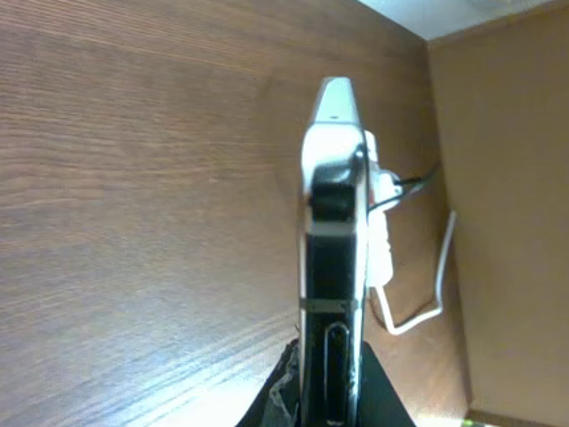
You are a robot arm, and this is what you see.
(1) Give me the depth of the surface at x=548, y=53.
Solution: 28.7 inches
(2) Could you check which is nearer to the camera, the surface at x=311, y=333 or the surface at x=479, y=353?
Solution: the surface at x=311, y=333
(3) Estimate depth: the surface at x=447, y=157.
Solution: 34.6 inches
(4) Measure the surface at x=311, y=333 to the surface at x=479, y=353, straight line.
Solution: 37.7 inches
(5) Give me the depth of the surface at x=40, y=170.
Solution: 11.2 inches
